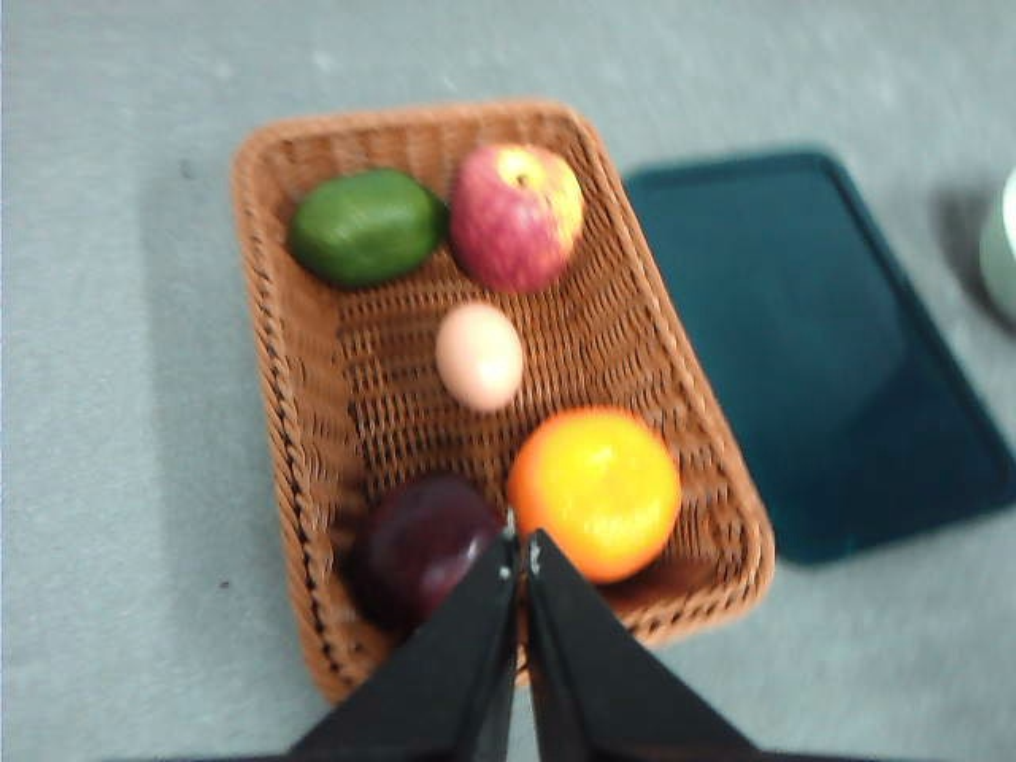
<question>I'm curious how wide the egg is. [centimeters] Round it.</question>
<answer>4</answer>
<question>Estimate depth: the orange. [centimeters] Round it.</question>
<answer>30</answer>
